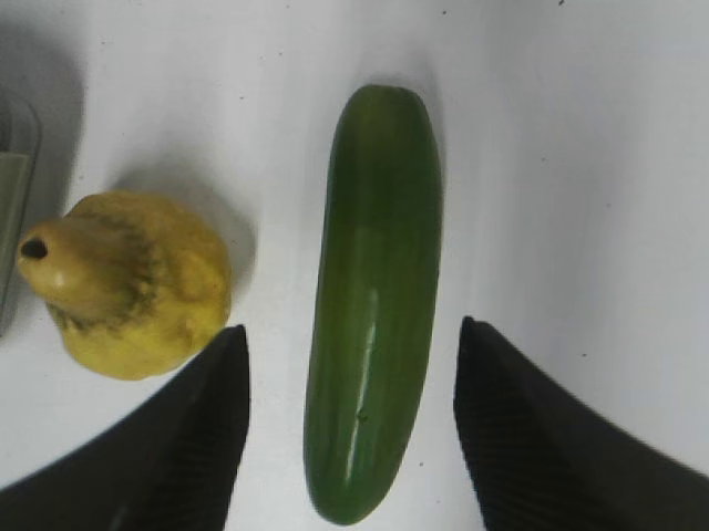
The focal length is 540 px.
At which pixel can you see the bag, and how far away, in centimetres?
Not in the image.

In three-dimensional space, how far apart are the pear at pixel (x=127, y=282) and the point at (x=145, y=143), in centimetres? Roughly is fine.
9

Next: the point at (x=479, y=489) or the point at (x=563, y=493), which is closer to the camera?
point at (x=563, y=493)

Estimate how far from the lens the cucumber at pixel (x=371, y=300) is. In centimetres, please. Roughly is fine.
20

